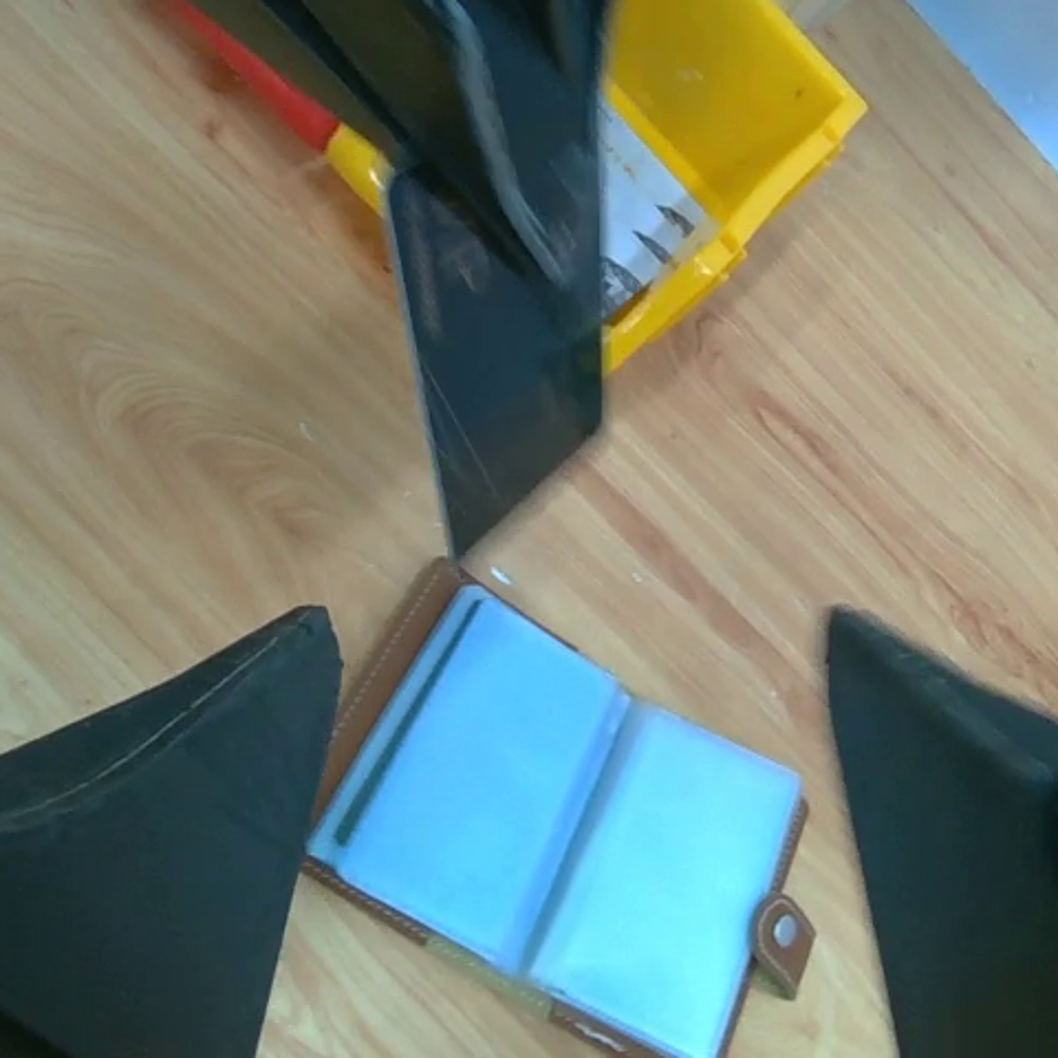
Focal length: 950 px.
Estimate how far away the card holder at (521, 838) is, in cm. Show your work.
Physical size ≈ 9.8 cm
Opposite edges: (485, 980), (654, 706)
Apparent size = √((654 - 485)² + (980 - 706)²) = 322 px
Depth = focal length × physical size / apparent size = 950 × 9.8 / 322 = 28.9 cm
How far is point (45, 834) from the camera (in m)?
0.071
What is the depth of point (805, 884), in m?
0.335
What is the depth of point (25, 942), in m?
0.068
